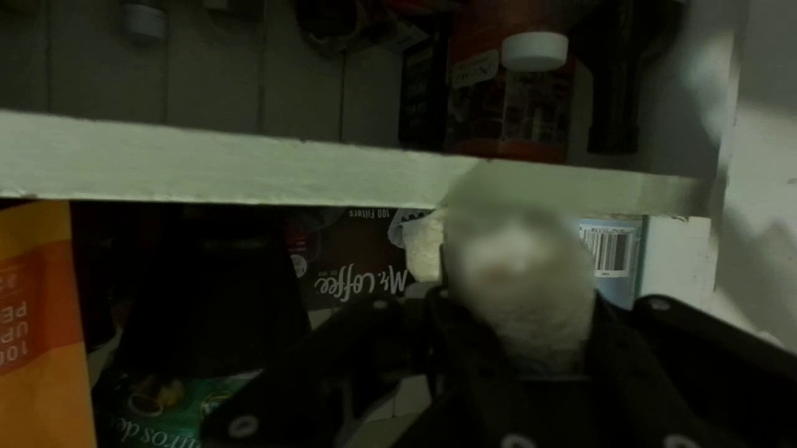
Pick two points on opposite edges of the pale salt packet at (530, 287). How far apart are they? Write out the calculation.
Real size ~ 4.0 cm
Edge pixels: (447, 285), (595, 289)
Size in pixels = sqrt((595 - 447)**2 + (289 - 285)**2) = 148 px
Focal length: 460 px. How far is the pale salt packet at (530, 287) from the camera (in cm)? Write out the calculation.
Distance = focal length * real size / size in pixels = 460 * 4.0 / 148 = 12.4 cm
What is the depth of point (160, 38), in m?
0.359
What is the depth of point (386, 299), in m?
0.122
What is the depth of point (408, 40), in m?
0.454
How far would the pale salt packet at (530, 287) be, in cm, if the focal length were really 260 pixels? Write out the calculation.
Distance = focal length * real size / size in pixels = 260 * 4.0 / 148 = 7.0 cm
